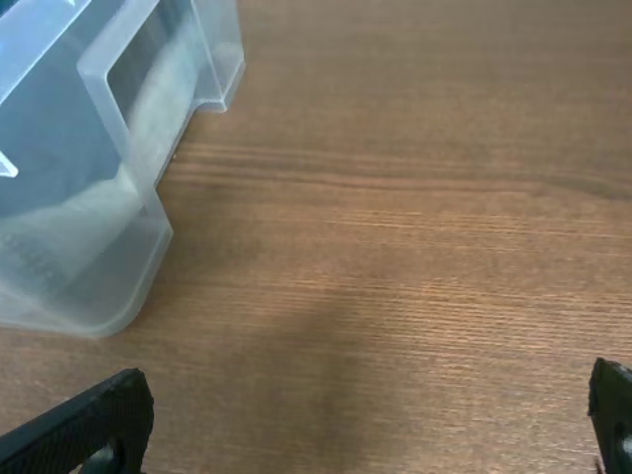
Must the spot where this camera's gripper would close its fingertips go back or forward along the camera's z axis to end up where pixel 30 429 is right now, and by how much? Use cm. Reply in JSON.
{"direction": "back", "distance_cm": 2.2}

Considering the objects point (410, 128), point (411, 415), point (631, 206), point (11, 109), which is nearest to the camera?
point (11, 109)

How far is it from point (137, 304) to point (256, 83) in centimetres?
18.9

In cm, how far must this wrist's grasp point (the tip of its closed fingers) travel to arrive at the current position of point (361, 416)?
11.0

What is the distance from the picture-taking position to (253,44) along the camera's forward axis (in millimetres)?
363

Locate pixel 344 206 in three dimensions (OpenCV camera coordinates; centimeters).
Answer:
(1.8, -1.9, 26.0)

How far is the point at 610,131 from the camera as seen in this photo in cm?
27.0

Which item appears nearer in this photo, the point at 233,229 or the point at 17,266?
the point at 17,266

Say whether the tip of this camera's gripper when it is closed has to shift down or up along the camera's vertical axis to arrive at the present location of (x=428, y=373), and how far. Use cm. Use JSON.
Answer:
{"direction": "down", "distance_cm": 3.0}

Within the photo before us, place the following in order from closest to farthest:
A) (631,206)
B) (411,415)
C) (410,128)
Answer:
(411,415), (631,206), (410,128)

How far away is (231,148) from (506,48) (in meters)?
0.232

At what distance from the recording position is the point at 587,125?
275 mm

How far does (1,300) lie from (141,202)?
0.076 meters

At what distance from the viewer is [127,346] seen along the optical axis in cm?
22.5

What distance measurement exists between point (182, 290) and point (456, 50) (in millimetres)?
274

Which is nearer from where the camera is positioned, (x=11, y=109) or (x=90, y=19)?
(x=11, y=109)

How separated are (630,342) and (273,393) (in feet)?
0.574

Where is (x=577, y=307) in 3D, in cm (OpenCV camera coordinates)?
(13.4, 3.6, 20.8)

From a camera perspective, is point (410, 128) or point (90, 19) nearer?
point (90, 19)

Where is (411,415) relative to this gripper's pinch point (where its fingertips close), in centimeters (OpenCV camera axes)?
(3.5, 4.6, 9.6)

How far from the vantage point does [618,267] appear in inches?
8.54

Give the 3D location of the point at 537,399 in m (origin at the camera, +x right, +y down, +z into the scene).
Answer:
(0.102, 0.075, 0.187)

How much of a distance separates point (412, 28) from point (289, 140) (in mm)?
162

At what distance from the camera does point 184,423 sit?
0.660 ft

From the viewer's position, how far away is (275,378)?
207 millimetres

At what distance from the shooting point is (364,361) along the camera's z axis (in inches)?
8.14

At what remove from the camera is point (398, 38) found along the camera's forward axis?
1.147 feet
